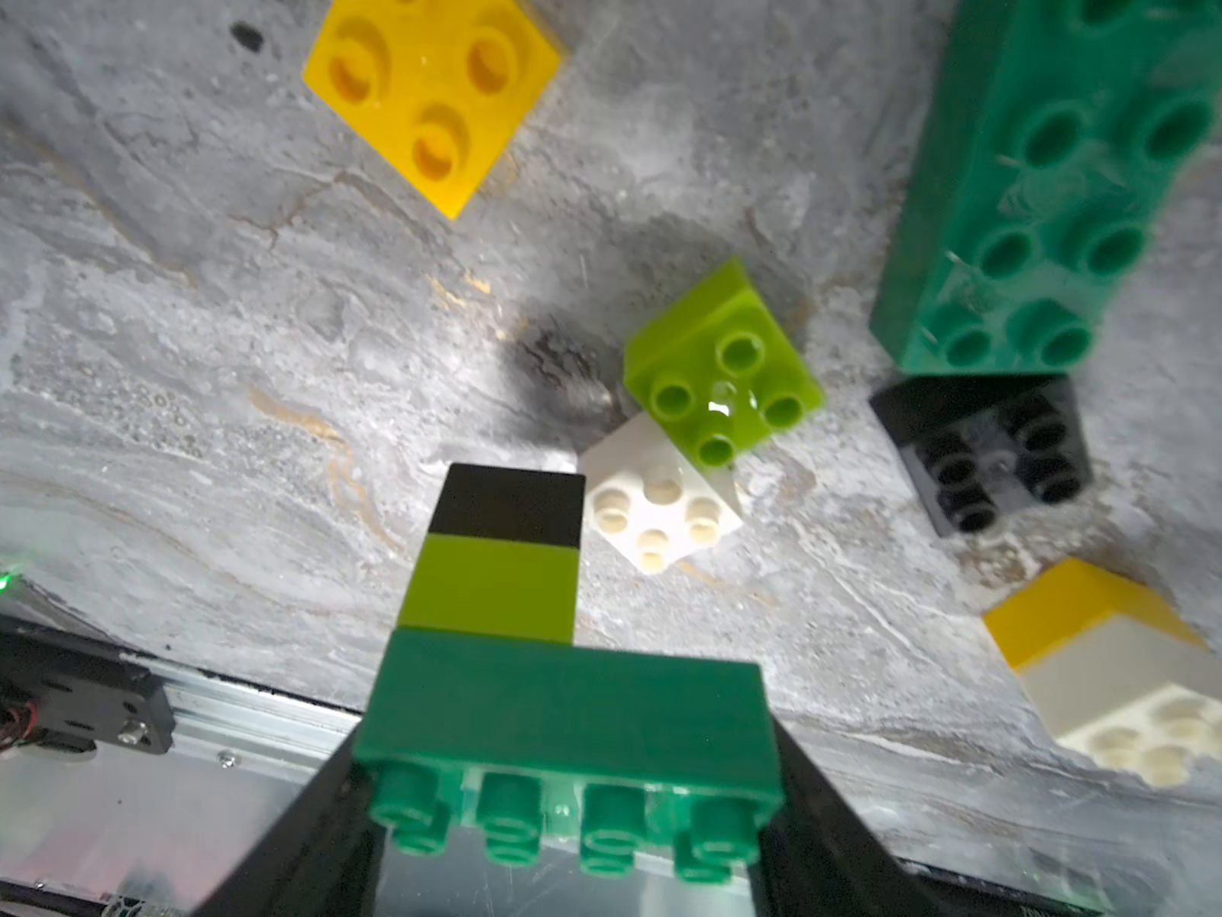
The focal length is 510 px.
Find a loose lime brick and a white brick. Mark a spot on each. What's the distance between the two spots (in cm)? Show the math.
Loose lime brick: pixel (725, 373), depth ~ 10.7 cm
White brick: pixel (659, 507), depth ~ 12.8 cm
Offset across the image ~ 3.0 cm
Depth offset = 12.8 - 10.7 = 2.1 cm
Total distance = sqrt(offset across the image**2 + depth offset**2) = sqrt(3.0**2 + 2.1**2) = 3.7 cm
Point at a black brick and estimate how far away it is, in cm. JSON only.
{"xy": [987, 452], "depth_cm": 11.3}
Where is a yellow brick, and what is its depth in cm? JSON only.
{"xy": [430, 89], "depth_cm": 8.6}
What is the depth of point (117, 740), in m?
0.277
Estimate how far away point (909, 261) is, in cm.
10.1
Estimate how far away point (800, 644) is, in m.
0.186
